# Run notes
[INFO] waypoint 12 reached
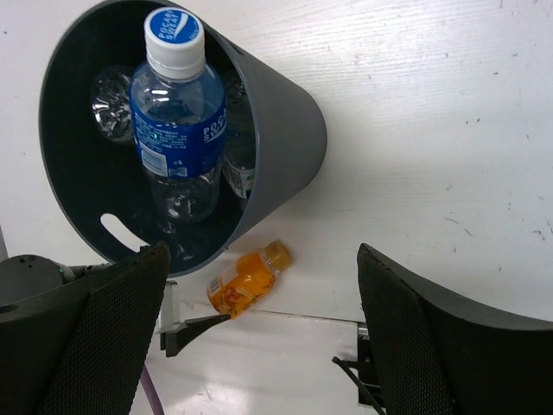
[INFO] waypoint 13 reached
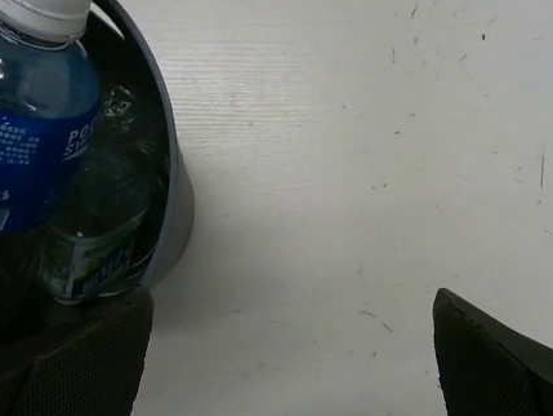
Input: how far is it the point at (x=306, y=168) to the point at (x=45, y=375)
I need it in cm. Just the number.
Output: 36.3
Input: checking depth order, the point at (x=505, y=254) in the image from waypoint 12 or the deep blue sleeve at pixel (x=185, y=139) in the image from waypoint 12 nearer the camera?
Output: deep blue sleeve at pixel (x=185, y=139) in the image from waypoint 12
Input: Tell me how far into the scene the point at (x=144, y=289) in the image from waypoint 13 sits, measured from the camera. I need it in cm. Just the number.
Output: 14.4
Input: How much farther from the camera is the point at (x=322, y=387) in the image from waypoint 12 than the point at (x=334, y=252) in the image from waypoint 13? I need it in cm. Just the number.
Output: 6.8
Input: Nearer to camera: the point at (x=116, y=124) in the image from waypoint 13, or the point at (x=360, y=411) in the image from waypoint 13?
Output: point at (x=116, y=124) in the image from waypoint 13
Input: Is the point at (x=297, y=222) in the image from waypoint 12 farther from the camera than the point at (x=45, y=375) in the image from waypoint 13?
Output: yes
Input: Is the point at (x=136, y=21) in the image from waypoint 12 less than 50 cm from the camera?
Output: yes
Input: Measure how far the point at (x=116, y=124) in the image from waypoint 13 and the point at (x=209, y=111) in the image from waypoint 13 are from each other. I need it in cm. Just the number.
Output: 17.7
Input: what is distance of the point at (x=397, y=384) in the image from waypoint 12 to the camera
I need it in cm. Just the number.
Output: 9.9
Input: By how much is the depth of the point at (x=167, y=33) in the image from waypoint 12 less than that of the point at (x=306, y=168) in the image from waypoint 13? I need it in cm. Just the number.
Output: 27.4
